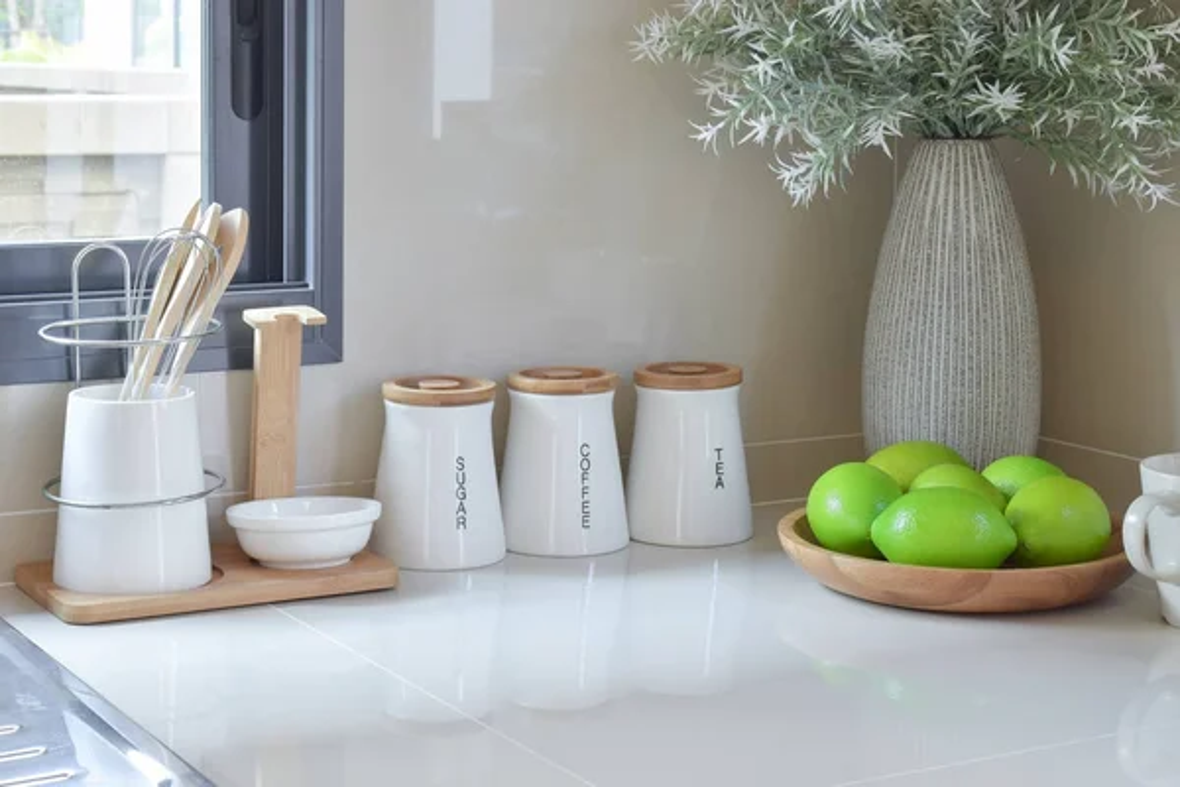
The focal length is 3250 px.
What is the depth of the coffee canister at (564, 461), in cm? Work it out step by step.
Edges: (552, 366), (567, 556)
Actual size parallel to the image plane ≈ 15.1 cm
Size in pixels = √((567 - 552)² + (556 - 366)²) = 191 px
Distance = focal length × actual size / size in pixels = 3250 × 15.1 / 191 = 256.9 cm
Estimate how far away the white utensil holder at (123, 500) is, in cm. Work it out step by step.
Edges: (118, 382), (118, 593)
Actual size parallel to the image plane ≈ 15.6 cm
Size in pixels = 593 - 382 = 211 px
Distance = focal length × actual size / size in pixels = 3250 × 15.6 / 211 = 240.3 cm
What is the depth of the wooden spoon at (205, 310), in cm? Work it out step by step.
Edges: (239, 208), (174, 391)
Actual size parallel to the image plane ≈ 14.5 cm
Size in pixels = √((239 - 174)² + (391 - 208)²) = 194 px
Distance = focal length × actual size / size in pixels = 3250 × 14.5 / 194 = 242.9 cm
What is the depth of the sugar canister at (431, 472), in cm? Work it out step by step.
Edges: (438, 374), (439, 571)
Actual size parallel to the image plane ≈ 15.3 cm
Size in pixels = √((439 - 438)² + (571 - 374)²) = 197 px
Distance = focal length × actual size / size in pixels = 3250 × 15.3 / 197 = 252.4 cm
